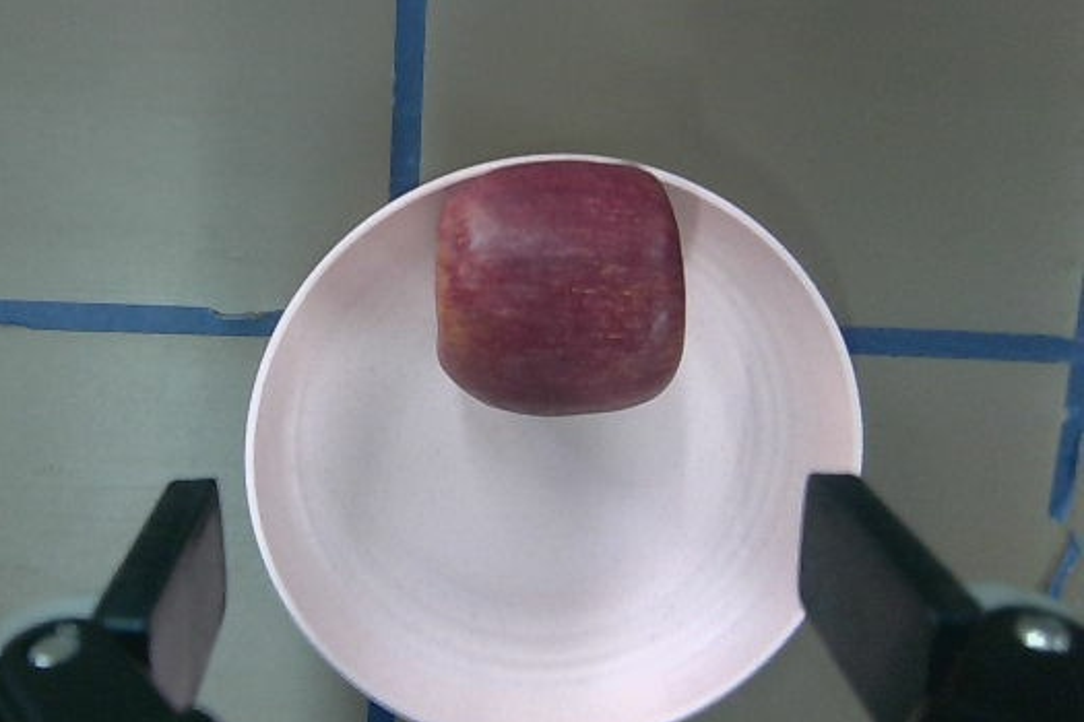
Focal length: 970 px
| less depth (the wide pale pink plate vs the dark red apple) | the dark red apple |
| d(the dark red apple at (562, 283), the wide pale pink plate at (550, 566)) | 0.135 metres |
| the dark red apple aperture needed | 0.064 metres |
